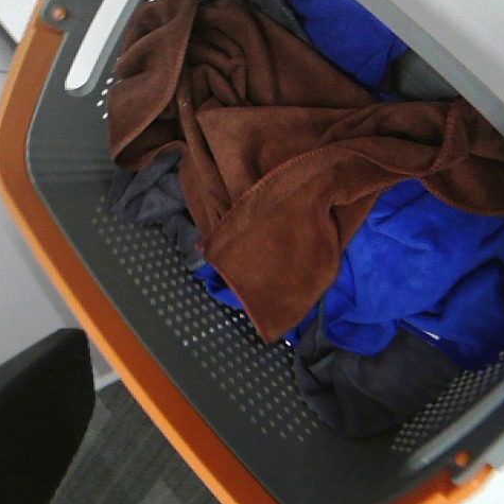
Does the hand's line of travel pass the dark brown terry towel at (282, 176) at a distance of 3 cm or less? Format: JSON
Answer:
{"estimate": true}
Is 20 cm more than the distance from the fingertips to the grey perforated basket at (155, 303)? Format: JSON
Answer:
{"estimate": false}
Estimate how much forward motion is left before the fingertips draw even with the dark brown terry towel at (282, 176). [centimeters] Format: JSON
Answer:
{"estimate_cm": 20.6}
